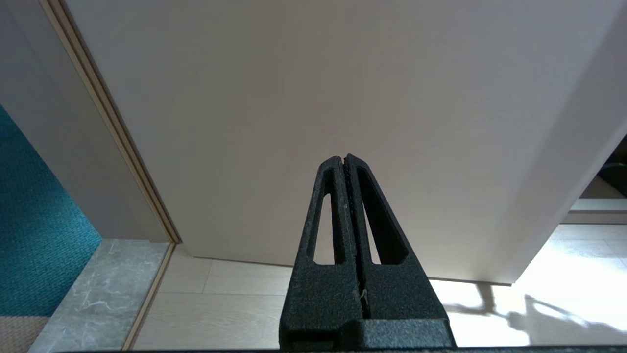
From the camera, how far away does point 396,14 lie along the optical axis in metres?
0.46

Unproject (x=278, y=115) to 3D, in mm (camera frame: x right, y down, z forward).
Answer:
(-68, -125, 595)

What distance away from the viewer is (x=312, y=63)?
52.2 cm

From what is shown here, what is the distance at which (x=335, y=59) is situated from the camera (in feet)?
1.68

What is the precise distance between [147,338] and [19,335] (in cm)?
32.4

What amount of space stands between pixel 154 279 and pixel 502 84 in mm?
947

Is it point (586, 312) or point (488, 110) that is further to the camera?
point (586, 312)

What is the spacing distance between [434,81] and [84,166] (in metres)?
0.82

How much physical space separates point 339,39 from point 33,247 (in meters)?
1.15

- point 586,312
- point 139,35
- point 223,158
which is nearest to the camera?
point 139,35

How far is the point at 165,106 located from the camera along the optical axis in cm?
61.0

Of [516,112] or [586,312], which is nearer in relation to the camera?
[516,112]

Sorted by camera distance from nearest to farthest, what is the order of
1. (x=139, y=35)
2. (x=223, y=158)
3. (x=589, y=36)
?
(x=589, y=36), (x=139, y=35), (x=223, y=158)

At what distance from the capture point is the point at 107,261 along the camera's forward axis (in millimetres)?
930

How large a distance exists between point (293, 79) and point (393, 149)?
0.757 ft

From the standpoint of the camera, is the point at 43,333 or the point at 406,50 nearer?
the point at 406,50

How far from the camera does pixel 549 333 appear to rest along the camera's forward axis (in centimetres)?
78.8

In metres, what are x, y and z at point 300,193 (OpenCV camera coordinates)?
(-0.033, 0.025, 0.724)

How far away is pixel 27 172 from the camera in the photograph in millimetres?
1222

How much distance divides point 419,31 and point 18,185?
147.2 cm

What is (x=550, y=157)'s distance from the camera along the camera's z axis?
58.9 cm

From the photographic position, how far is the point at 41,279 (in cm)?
92.5

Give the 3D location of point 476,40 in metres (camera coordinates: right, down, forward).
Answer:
(0.241, -0.213, 0.470)
